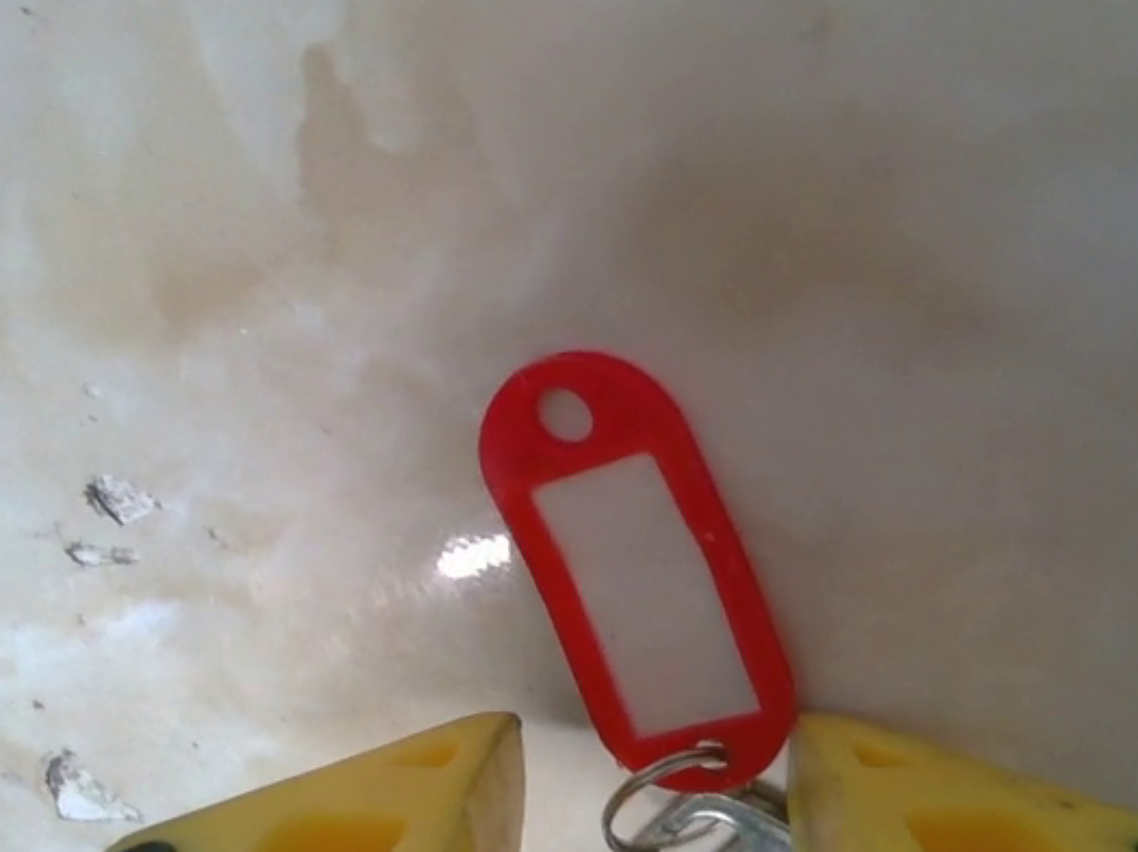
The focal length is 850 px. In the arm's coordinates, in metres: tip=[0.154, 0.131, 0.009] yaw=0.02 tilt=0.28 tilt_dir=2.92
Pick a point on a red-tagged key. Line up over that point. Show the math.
Red-tagged key: at (641, 576)
Where the gripper would land: (661, 741)
Offset right in the image ≈ -0.003 m
Offset up in the image ≈ 0.021 m
Image right, in the arm's axes = (cos(yaw), sin(yaw)) = (cos(0.02), sin(0.02)) = (1.000, 0.020)
Image up, in the arm's axes = (-sin(yaw), cos(yaw)) = (-0.020, 1.000)
Move = offset right × image right + offset up × image up = -0.003 × (1.000, 0.020) + 0.021 × (-0.020, 1.000) = (-0.003, 0.021) m
Target = tip + move = (0.154, 0.131) + (-0.003, 0.021) = (0.151, 0.152) m
Length of the move = √((-0.003)² + 0.021²) = 0.021 m
Lined up to begin with (within 0.02 m)? 0.021 ≥ 0.02, so no
